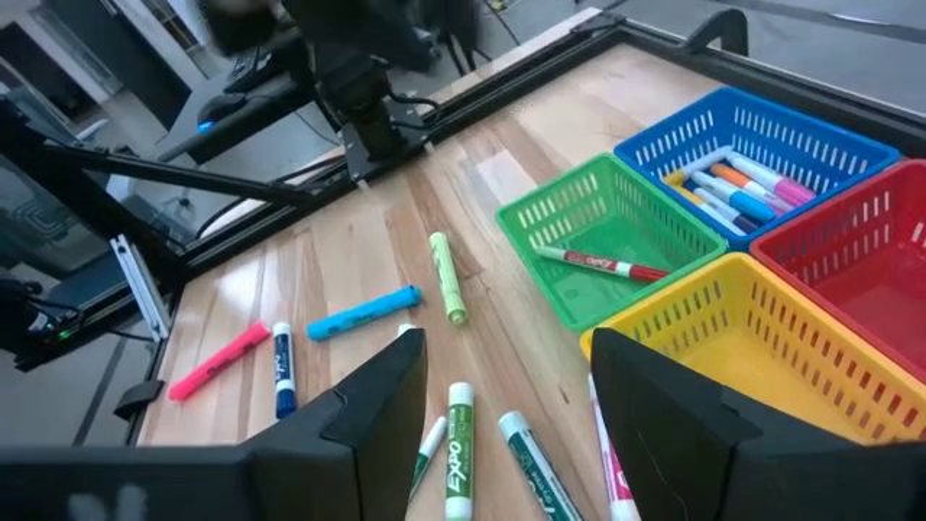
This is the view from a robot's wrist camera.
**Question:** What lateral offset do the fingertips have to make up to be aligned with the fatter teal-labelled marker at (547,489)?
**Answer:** 38 millimeters right

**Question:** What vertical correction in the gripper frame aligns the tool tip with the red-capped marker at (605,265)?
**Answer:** 78 millimeters down

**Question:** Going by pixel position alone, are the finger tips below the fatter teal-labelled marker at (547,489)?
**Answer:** no

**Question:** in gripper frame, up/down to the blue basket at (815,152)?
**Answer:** 13 millimeters up

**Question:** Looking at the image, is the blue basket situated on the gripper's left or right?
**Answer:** right

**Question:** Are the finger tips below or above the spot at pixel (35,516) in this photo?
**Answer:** above

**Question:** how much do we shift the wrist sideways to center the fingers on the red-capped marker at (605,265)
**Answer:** 101 millimeters right

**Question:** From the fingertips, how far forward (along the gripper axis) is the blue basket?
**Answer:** 246 millimeters

